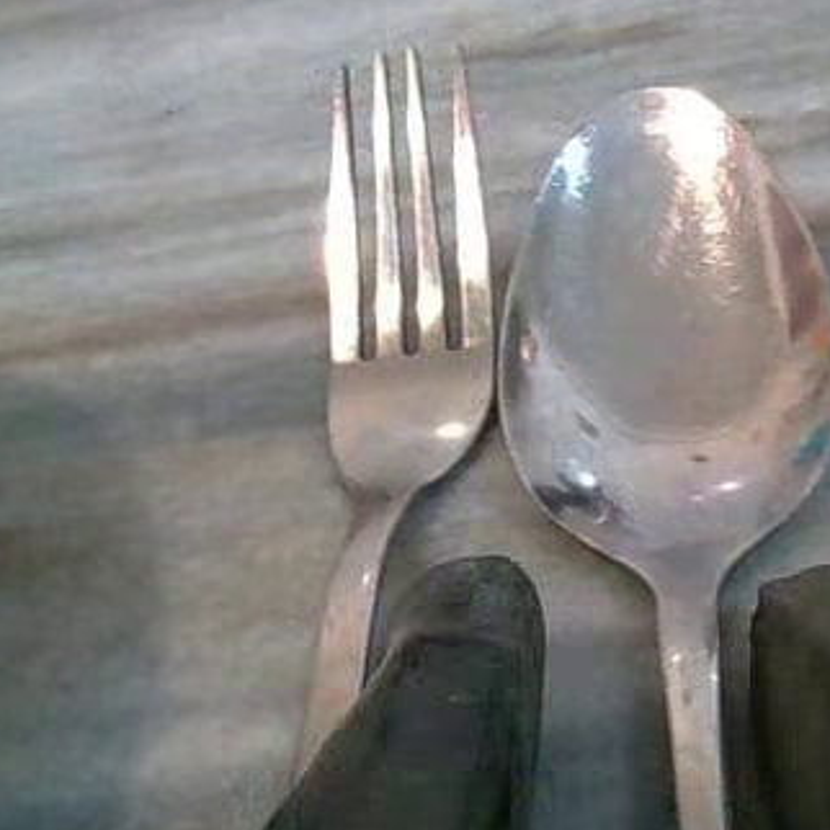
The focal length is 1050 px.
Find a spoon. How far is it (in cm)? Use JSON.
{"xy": [668, 338], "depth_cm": 12.3}
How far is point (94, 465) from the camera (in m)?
0.131
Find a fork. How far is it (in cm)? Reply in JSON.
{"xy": [405, 408], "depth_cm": 12.5}
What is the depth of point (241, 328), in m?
0.143
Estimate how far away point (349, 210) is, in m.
0.153
